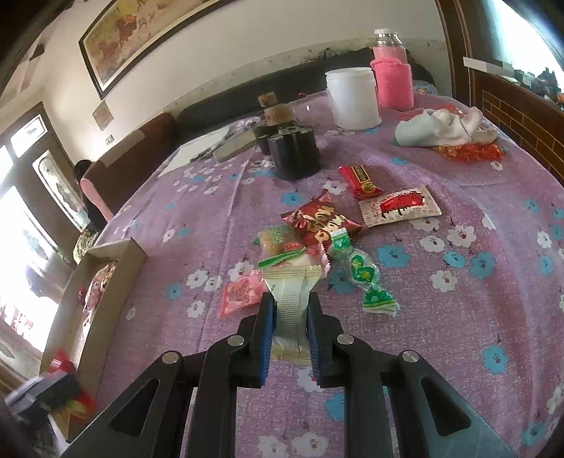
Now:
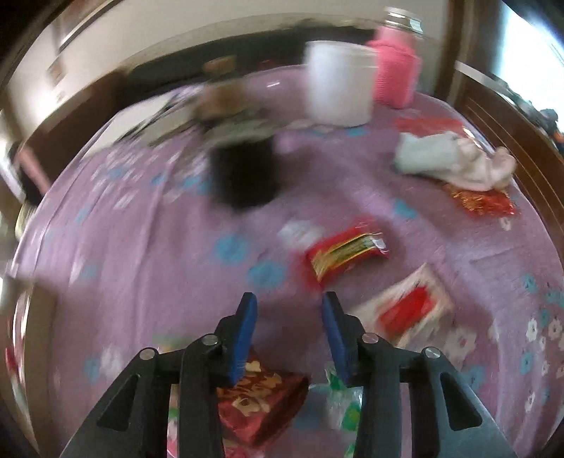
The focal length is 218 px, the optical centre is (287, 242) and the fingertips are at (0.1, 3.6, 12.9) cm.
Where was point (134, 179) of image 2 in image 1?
[216, 178]
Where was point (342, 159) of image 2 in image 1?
[357, 143]
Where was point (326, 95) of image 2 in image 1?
[343, 109]
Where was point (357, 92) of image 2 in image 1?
[364, 102]
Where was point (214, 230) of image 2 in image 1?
[280, 191]
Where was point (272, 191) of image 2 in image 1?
[315, 168]
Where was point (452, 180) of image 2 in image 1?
[439, 143]
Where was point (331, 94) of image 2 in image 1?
[346, 107]
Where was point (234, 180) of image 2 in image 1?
[291, 159]
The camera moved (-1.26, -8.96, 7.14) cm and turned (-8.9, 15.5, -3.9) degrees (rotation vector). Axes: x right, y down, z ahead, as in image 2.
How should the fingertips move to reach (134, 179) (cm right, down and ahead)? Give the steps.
Same point in image 1: (216, 178)
Lens distortion: too large to triangulate
Depth by eye ≈ 20.2 cm
Right of the camera ≈ -18.1 cm
Down from the camera ≈ -7.5 cm
From the fingertips = (right, down, depth) - fingertips = (-18.1, -7.5, 20.2) - (0.1, 3.6, 12.9) = (-18.2, -11.1, 7.3) cm
Between the fingers? no
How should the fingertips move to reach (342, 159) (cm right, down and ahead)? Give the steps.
Same point in image 1: (357, 143)
Lens distortion: too large to triangulate
Depth by eye ≈ 17.0 cm
Right of the camera ≈ 4.6 cm
Down from the camera ≈ -7.1 cm
From the fingertips = (right, down, depth) - fingertips = (4.6, -7.1, 17.0) - (0.1, 3.6, 12.9) = (4.5, -10.7, 4.1) cm
Between the fingers? no
